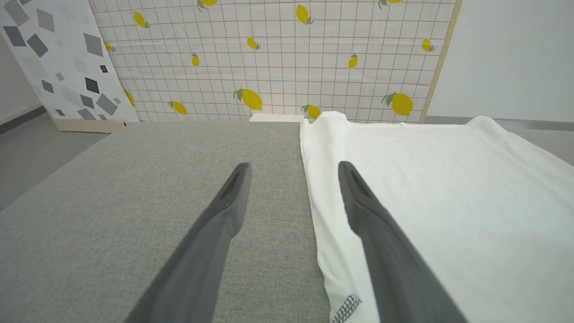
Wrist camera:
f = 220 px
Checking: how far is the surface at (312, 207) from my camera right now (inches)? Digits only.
8.9
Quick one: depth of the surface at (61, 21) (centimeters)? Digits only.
78.9
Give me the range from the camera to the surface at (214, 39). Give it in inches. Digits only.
30.5
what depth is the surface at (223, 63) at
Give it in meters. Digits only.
0.819
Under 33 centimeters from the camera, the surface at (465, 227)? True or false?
True
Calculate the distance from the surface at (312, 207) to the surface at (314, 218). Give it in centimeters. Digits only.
1.3
